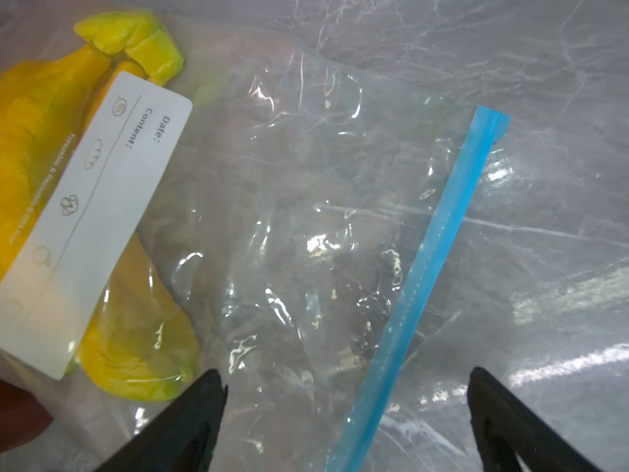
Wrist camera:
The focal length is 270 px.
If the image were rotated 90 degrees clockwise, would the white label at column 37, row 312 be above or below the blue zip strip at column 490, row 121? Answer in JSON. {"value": "above"}
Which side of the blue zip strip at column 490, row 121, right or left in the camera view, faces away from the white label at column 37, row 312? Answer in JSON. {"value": "right"}
